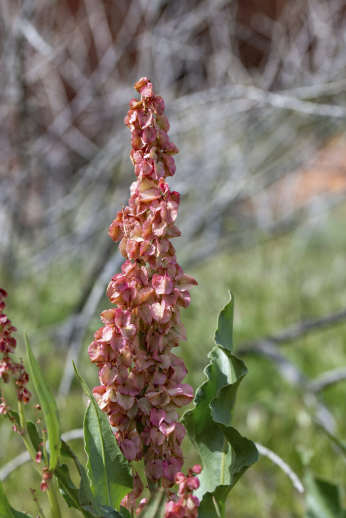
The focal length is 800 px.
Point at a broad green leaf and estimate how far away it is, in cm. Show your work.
Position in the image: (214, 432)
Edges: (213, 492), (217, 347)
Size in pixels = sqrt((217 - 213)^2 + (492 - 347)^2) = 145 px
Real size ≈ 8.9 cm
Distance = focal length * real size / size in pixels = 800 * 8.9 / 145 = 49.1 cm
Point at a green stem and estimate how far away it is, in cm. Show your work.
Position in the image: (26, 433)
Edges: (18, 401), (40, 472)
Size in pixels = sqrt((40 - 18)^2 + (472 - 401)^2) = 74 px
Real size ≈ 4.0 cm
Distance = focal length * real size / size in pixels = 800 * 4.0 / 74 = 43.2 cm
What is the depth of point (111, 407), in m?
0.434
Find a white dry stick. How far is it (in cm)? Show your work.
Position in the image: (281, 466)
Edges: (255, 442), (304, 489)
Size in pixels = sqrt((304 - 255)^2 + (489 - 442)^2) = 68 px
Real size ≈ 4.7 cm
Distance = focal length * real size / size in pixels = 800 * 4.7 / 68 = 55.3 cm
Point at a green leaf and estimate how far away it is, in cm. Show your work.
Position in the image: (104, 456)
Edges: (75, 365), (117, 510)
Size in pixels = sqrt((117 - 75)^2 + (510 - 365)^2) = 151 px
Real size ≈ 8.3 cm
Distance = focal length * real size / size in pixels = 800 * 8.3 / 151 = 44.0 cm
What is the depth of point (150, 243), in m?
0.439
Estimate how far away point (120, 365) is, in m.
0.428
